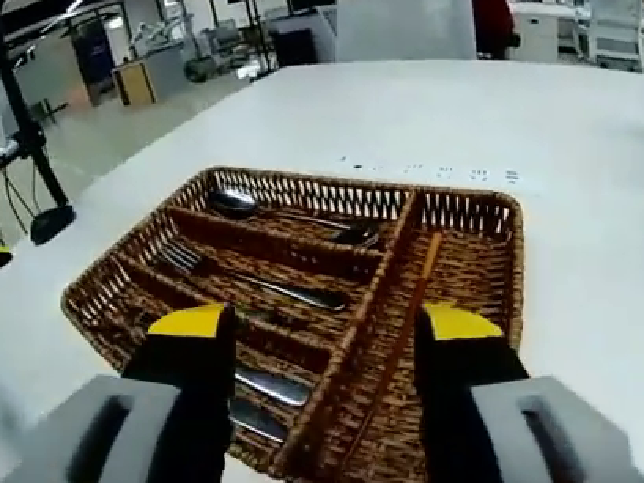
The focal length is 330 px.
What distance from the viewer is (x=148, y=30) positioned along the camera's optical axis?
162.96 inches

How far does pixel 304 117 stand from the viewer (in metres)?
0.609

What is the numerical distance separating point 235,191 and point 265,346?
22.2cm

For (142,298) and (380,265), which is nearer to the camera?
(380,265)

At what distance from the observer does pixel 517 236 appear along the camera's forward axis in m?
0.220

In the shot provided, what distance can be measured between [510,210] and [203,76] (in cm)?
516.6

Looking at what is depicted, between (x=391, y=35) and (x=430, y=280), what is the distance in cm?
88.3

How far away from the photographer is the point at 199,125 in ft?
2.265

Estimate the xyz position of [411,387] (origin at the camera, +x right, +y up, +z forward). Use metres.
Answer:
(0.059, -0.101, 0.205)

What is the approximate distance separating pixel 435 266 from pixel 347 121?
37.0 centimetres

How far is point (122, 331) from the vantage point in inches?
10.77

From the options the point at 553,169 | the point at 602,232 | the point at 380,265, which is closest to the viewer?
the point at 380,265

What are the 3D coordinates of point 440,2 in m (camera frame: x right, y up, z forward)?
(0.352, 0.666, 0.734)

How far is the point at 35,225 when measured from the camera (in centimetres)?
42.0

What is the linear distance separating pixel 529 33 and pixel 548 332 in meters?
2.576

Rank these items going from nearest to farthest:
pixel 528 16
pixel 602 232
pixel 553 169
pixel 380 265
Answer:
pixel 380 265 → pixel 602 232 → pixel 553 169 → pixel 528 16

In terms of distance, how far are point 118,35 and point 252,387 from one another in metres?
6.481

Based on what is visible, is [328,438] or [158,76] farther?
[158,76]

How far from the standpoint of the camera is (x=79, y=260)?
0.380 metres

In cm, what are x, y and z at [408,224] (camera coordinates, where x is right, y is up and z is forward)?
(7.4, 1.3, 27.9)

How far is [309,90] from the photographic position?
0.746 metres

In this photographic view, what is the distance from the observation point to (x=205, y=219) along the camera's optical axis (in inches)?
12.72

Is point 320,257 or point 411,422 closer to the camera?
point 411,422
